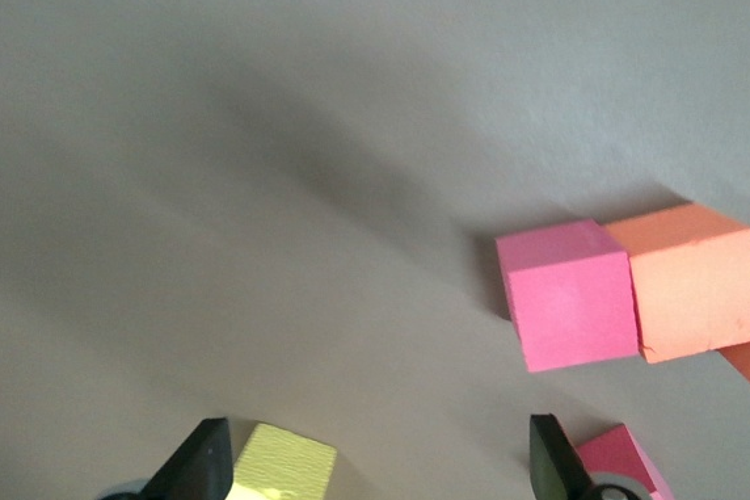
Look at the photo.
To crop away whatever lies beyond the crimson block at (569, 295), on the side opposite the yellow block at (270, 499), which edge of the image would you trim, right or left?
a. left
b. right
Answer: b. right
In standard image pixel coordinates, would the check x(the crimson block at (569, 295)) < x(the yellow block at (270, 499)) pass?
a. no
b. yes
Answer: a. no
